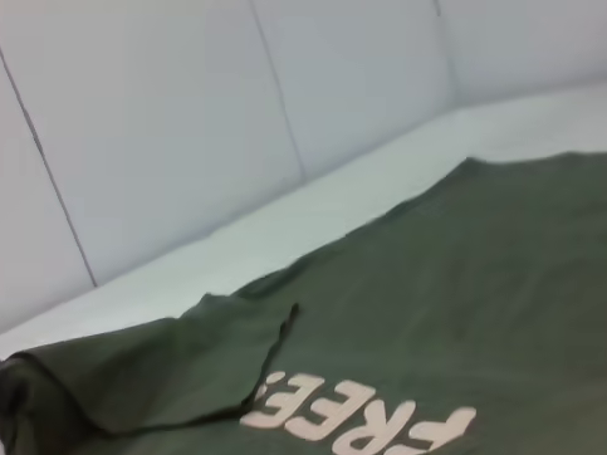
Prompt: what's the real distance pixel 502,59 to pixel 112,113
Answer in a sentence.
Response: That's roughly 68.8 cm.

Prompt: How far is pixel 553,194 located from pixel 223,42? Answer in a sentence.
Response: They're about 57.4 cm apart.

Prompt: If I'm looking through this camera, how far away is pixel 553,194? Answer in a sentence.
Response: I'd say 72.9 cm.

